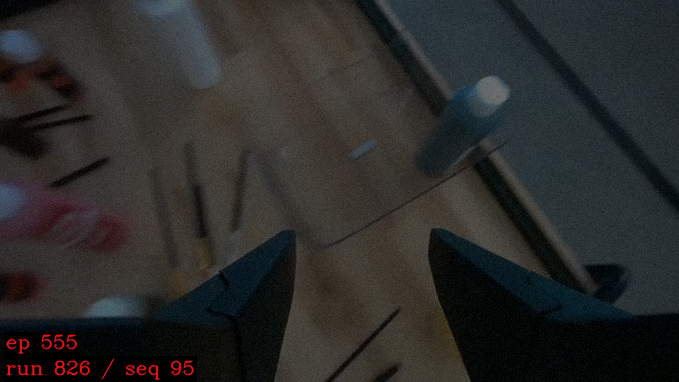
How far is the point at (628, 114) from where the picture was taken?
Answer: 57.5 in
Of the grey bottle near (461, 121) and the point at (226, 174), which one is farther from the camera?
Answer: the point at (226, 174)
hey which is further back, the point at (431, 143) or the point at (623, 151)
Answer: the point at (623, 151)
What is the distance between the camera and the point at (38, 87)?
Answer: 17.8 in
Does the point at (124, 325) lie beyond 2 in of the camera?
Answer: no
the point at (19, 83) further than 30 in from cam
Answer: no
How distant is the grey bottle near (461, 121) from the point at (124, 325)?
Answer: 12.6 in
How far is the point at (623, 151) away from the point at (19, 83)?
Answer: 73.6 in
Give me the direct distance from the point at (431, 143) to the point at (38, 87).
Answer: 20.2 in
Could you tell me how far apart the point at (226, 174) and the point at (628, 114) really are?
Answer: 69.0 in
